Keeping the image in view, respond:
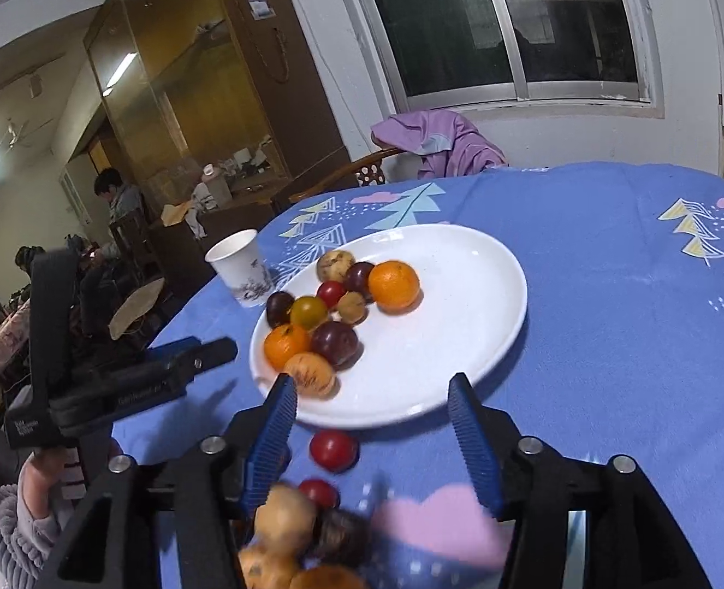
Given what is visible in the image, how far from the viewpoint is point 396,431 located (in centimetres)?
22.7

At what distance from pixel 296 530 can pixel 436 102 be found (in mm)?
1522

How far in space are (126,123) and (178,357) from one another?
198.6cm

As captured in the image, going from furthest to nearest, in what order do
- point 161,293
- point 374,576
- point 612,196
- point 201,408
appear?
1. point 161,293
2. point 612,196
3. point 201,408
4. point 374,576

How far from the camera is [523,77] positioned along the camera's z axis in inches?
39.56

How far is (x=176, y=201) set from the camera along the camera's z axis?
63.28 inches

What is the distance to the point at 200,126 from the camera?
50.88 inches

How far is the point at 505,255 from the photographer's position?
0.284 m

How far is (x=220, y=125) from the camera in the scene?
1.239 m

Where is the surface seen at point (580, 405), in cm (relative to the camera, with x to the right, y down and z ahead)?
(15.0, 7.7, 18.8)

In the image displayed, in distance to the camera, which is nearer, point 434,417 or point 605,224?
point 434,417

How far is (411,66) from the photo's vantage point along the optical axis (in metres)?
1.224

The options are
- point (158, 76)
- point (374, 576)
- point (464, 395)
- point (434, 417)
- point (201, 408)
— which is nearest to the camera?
point (464, 395)

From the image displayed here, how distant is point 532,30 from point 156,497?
4.919 ft

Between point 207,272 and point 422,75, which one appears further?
point 207,272

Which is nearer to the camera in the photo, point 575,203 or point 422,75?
point 575,203

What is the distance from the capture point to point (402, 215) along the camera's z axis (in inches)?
19.24

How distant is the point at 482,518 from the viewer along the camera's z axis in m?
0.158

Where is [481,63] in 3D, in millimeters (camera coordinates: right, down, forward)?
(479, -948, 1078)

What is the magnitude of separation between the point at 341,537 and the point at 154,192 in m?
2.063

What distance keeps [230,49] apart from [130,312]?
1.398 metres

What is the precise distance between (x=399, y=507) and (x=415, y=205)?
1.369 feet

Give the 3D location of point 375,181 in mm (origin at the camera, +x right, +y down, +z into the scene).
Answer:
(47, -410, 1179)
